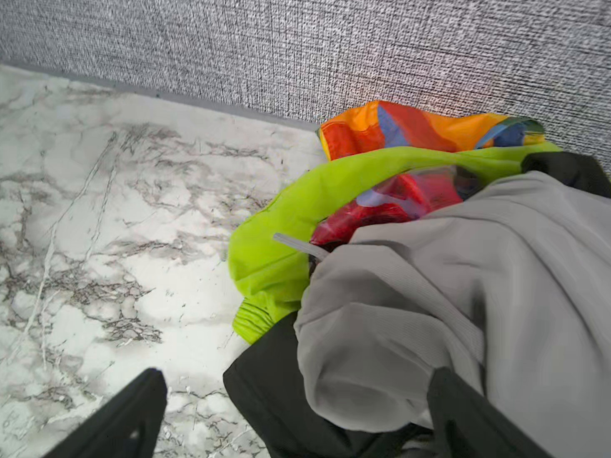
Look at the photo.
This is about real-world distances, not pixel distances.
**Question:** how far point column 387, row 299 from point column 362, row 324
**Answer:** It's about 0.019 m.

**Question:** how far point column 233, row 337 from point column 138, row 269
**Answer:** It's about 0.138 m.

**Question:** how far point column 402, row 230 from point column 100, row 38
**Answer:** It's about 0.553 m.

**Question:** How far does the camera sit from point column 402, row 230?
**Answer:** It's roughly 0.172 m from the lens.

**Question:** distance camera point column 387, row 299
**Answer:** I'd estimate 0.154 m.

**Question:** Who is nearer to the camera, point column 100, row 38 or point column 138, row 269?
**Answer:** Point column 138, row 269 is closer to the camera.

